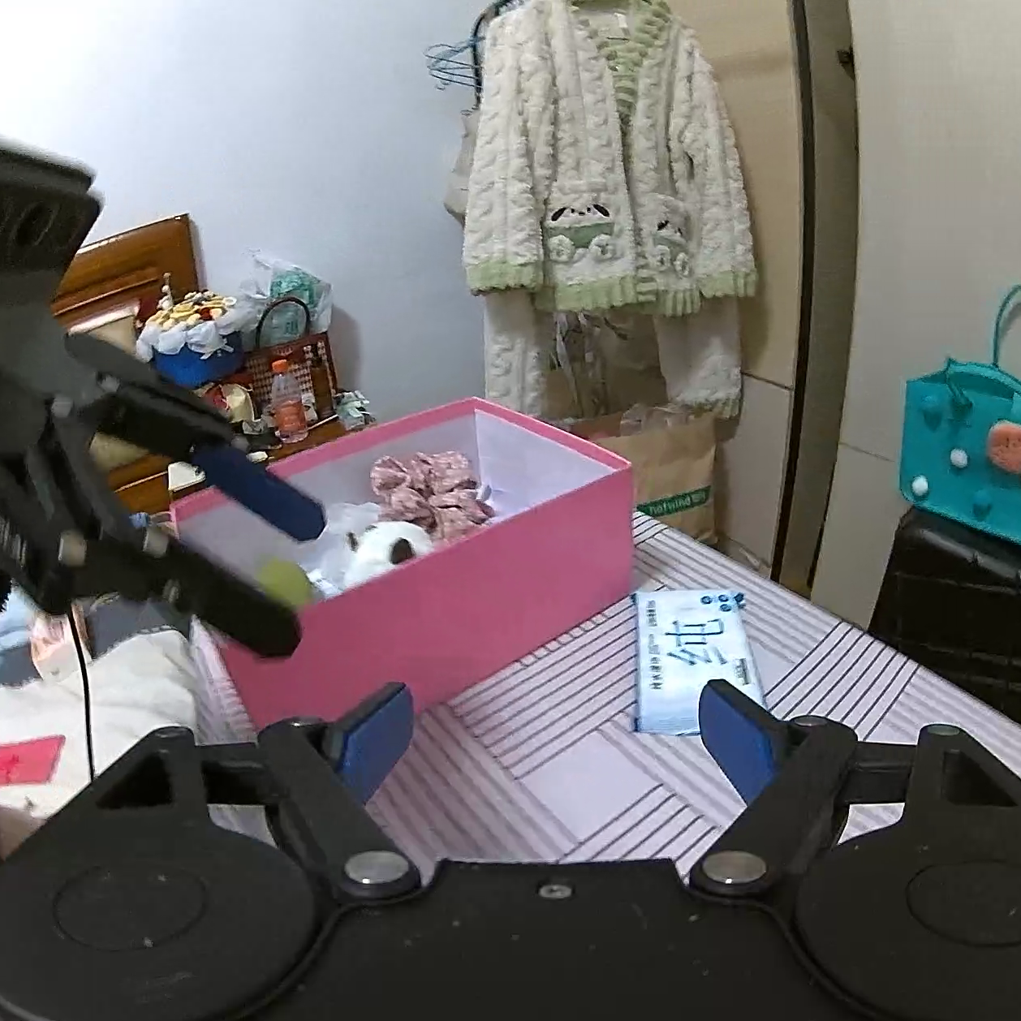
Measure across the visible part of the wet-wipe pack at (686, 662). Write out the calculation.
Real span ~ 7.5 cm
Endpoints: (638, 663), (753, 661)
Span in pixels = sqrt((753 - 638)**2 + (663 - 661)**2) = 115 px
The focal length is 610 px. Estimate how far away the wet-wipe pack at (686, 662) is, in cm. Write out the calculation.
Depth = focal length * real span / span in pixels = 610 * 7.5 / 115 = 39.8 cm
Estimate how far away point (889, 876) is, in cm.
4.8
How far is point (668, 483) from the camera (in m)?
1.253
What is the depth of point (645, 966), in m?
0.043
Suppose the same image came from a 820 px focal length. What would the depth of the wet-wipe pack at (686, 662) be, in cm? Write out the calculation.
Depth = focal length * real span / span in pixels = 820 * 7.5 / 115 = 53.5 cm
